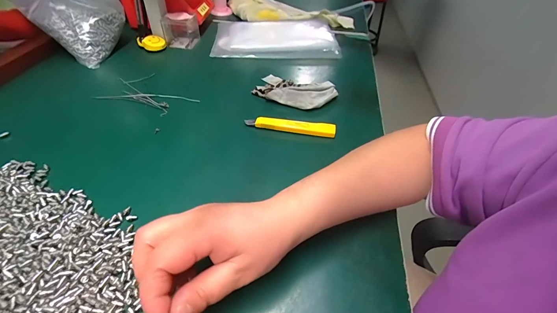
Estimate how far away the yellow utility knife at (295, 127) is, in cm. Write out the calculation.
Edge pixels: (244, 121), (336, 130)
Physical span parallel to the image plane: about 13.2 cm
Span in pixels = sqrt((336 - 244)^2 + (130 - 121)^2) = 92 px
Focal length: about 280 px
Distance from the camera = focal length * physical span / span in pixels = 280 * 13.2 / 92 = 40.2 cm
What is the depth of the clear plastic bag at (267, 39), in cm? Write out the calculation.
Edge pixels: (212, 45), (339, 45)
Physical span parallel to the image plane: about 27.8 cm
Span in pixels = 339 - 212 = 127 px
Distance from the camera = focal length * physical span / span in pixels = 280 * 27.8 / 127 = 61.3 cm
